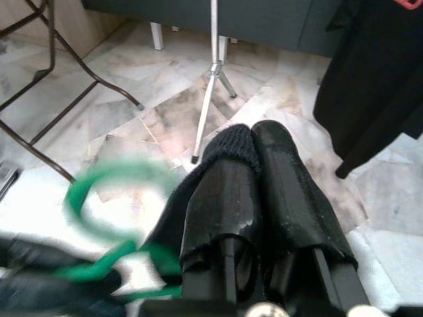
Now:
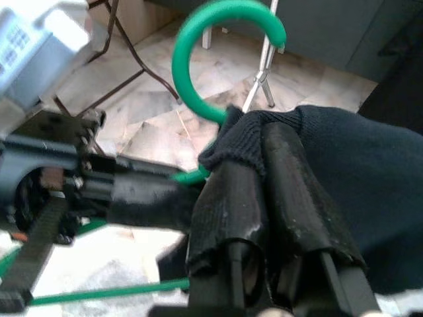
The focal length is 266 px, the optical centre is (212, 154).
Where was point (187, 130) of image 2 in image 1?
[153, 135]
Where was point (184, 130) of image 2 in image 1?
[150, 135]
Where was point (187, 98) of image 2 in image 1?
moved
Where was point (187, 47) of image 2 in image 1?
moved
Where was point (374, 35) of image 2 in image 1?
[318, 12]
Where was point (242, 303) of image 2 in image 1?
on the gripper
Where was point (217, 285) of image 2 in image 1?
on the gripper
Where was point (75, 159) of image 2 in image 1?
out of view
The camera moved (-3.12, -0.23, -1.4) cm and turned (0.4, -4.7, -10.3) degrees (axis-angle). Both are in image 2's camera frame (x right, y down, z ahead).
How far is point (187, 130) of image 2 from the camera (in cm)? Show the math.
In image 1: (153, 135)
Lens distortion: small
With the camera's turn undone = (153, 135) rotated by (-0.4, 4.7, 10.3) degrees = (180, 129)
Disparity in x = 180 − 187 = -7 px, too small to triangulate
Depth ≈ 113.2 cm
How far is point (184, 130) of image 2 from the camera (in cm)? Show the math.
In image 1: (150, 135)
Lens distortion: small
With the camera's turn undone = (150, 135) rotated by (-0.4, 4.7, 10.3) degrees = (177, 128)
Disparity in x = 177 − 184 = -7 px, too small to triangulate
Depth ≈ 113.2 cm
